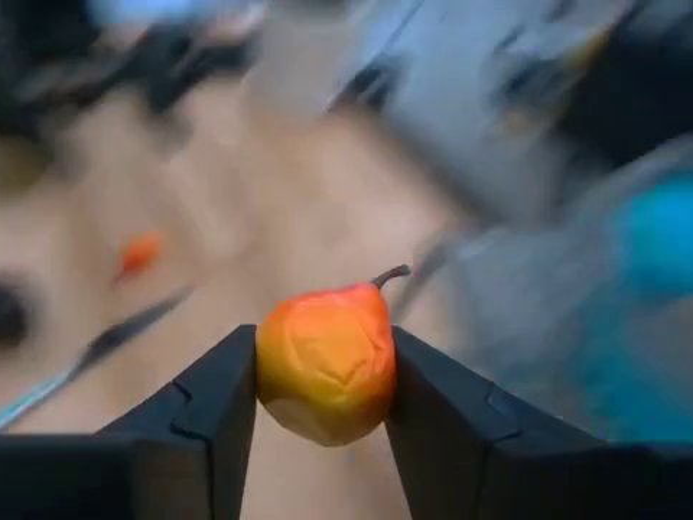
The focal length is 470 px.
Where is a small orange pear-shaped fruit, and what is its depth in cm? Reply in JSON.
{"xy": [325, 345], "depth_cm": 8.9}
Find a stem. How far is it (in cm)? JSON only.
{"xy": [399, 272], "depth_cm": 46.3}
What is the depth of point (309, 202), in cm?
51.4
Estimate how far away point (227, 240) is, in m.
0.459
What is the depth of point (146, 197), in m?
0.481
